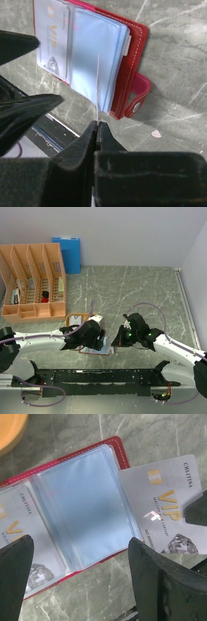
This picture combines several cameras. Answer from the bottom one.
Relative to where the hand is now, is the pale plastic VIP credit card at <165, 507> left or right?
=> Confirmed: right.
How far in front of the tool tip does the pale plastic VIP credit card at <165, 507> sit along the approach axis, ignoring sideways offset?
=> Around 2.4 cm forward.
